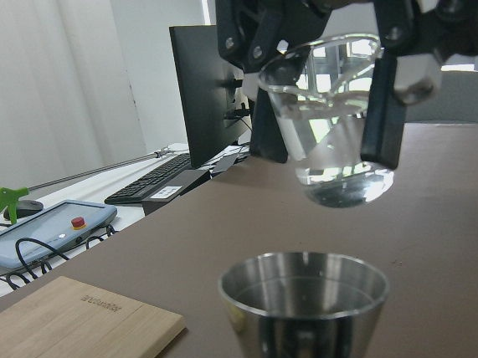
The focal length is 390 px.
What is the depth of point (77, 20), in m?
2.191
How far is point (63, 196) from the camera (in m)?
1.244
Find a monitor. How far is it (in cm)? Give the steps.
Position in the image: (214, 102)
Edges: (201, 26), (222, 150)
Size in the image = sqrt((222 - 201)^2 + (150 - 26)^2) = 126 px
Physical size: about 31.3 cm
Depth = focal length * physical size / size in the image = 390 * 31.3 / 126 = 96.9 cm
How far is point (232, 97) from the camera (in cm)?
113.0
